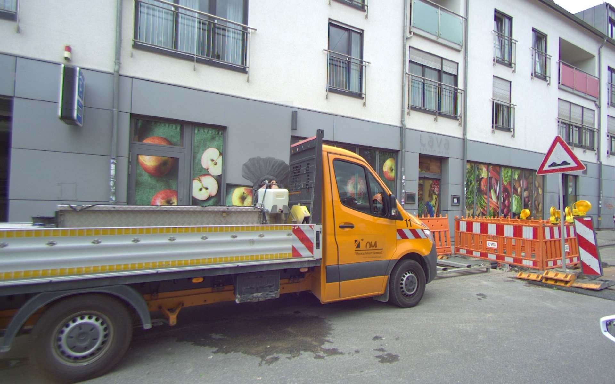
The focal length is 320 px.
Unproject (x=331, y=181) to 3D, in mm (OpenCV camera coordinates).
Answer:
(276, -153, 4054)

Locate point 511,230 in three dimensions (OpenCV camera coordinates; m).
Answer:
(4.58, 0.79, 7.16)

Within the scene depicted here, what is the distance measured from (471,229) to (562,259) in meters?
1.90

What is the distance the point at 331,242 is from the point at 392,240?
41.6 inches

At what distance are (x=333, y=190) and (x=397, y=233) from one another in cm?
128

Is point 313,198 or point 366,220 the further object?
point 366,220

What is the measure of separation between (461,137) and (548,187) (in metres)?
6.66

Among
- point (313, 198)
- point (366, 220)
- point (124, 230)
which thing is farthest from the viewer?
point (366, 220)

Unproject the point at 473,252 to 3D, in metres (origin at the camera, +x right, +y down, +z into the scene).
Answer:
(4.13, 1.42, 7.98)

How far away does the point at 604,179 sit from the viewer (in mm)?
18206

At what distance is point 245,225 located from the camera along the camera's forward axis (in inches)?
133

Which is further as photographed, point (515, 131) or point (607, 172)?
point (607, 172)

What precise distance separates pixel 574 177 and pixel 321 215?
61.9ft

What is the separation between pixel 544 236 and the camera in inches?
272

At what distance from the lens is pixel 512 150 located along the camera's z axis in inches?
554

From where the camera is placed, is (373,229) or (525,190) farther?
(525,190)

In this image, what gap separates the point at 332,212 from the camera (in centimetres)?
400

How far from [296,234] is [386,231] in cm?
143

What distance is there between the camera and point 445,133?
468 inches

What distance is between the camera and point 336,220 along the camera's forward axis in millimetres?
4021

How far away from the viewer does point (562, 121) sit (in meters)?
16.2

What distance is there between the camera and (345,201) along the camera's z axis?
410cm

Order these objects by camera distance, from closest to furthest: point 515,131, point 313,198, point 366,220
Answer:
point 313,198 → point 366,220 → point 515,131
